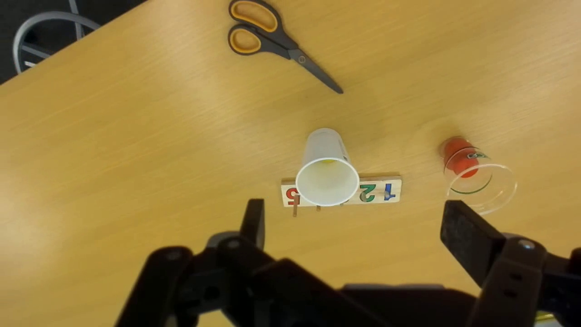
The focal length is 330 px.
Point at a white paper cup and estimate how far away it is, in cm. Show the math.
Pixel: (327, 176)
Edge pixels: (307, 140), (338, 204)
Apparent size = sqrt((338 - 307)^2 + (204 - 140)^2) = 71 px
Physical size: about 11.0 cm
Distance = focal length * physical size / apparent size = 330 * 11.0 / 71 = 51.1 cm
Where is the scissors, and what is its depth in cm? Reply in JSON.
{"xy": [265, 31], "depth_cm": 45.3}
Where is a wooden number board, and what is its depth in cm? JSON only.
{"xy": [380, 189], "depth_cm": 60.0}
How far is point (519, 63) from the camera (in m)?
0.471
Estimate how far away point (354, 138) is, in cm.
55.3
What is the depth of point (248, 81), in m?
0.505
